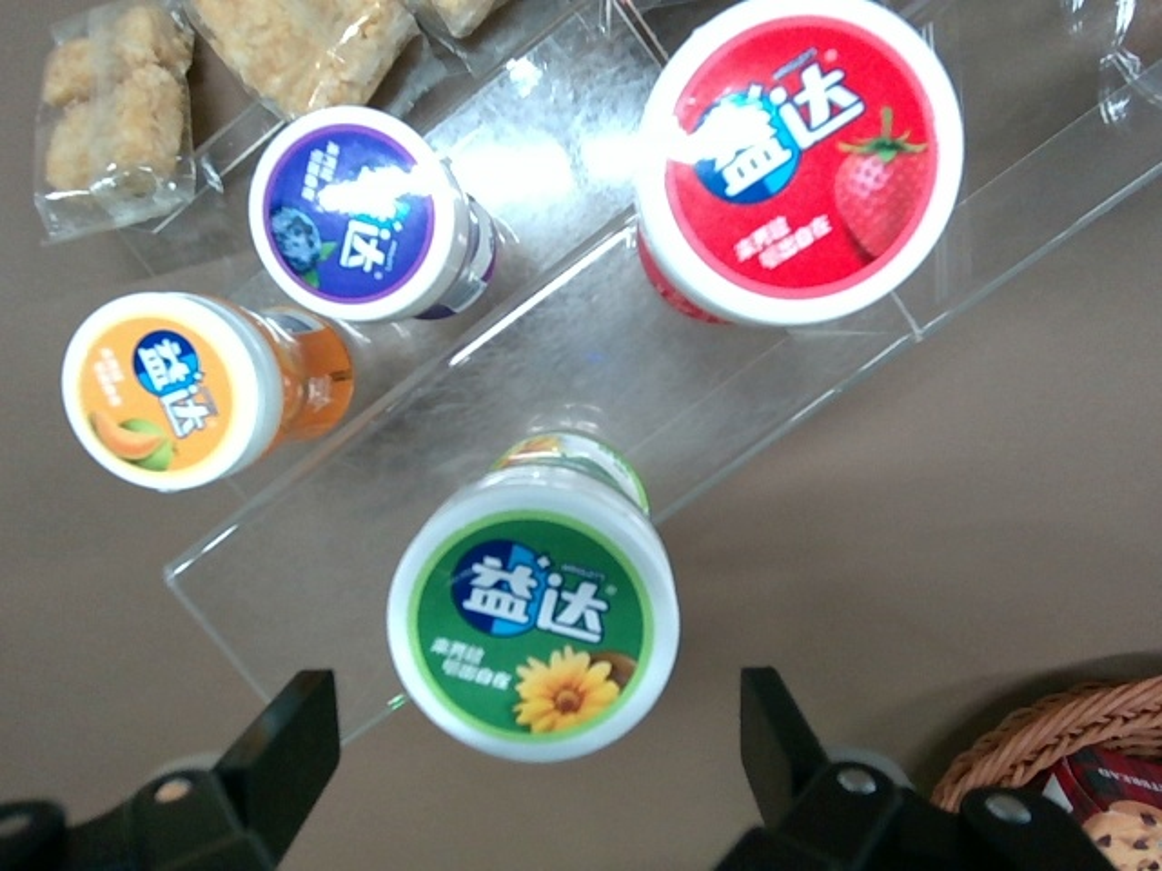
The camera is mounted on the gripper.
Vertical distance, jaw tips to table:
209 mm.
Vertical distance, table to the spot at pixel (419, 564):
234 mm.
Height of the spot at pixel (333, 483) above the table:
149 mm.
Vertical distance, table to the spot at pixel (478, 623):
234 mm.
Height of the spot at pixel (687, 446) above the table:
148 mm.
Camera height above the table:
355 mm.
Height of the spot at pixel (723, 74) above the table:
233 mm.
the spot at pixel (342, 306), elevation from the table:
172 mm.
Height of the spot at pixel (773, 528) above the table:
0 mm.
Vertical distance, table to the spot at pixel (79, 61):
29 mm.
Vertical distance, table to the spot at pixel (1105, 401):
0 mm.
